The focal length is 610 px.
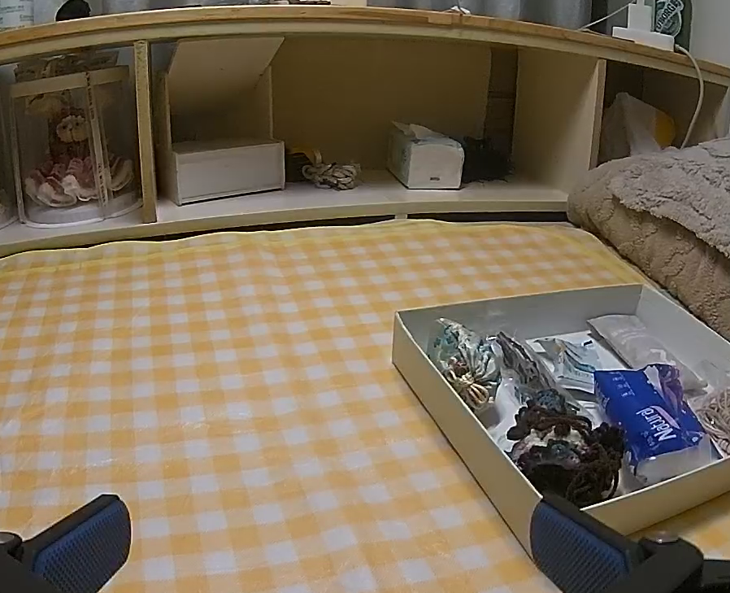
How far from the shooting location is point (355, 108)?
3.453ft

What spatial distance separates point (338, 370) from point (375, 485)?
14.9 cm

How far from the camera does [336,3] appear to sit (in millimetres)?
827

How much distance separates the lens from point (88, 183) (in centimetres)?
78.9

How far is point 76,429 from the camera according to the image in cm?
44.0

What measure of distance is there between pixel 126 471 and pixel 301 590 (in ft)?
0.549

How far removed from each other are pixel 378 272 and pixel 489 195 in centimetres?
33.4

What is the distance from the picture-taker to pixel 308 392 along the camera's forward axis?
52.2cm

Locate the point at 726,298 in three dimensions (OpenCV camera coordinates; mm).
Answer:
(449, -8, 660)

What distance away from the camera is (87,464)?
410 mm

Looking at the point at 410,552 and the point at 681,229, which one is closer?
the point at 410,552

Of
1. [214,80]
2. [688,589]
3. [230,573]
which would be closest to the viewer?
[688,589]

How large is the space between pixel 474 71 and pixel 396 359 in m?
0.755

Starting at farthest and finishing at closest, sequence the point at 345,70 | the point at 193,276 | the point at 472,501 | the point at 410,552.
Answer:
the point at 345,70 > the point at 193,276 > the point at 472,501 > the point at 410,552

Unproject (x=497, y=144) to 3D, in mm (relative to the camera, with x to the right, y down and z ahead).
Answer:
(266, -306, 1171)

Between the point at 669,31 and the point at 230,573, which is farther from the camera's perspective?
the point at 669,31

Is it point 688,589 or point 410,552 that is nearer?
point 688,589

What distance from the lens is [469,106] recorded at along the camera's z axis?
3.699 ft

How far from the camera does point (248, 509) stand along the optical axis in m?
0.393

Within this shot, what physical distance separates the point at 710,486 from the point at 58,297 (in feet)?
2.186

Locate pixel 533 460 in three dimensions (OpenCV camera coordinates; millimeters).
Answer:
(116, 109, 392)

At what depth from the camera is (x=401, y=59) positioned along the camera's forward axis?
1.042 metres

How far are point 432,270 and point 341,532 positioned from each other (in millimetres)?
421
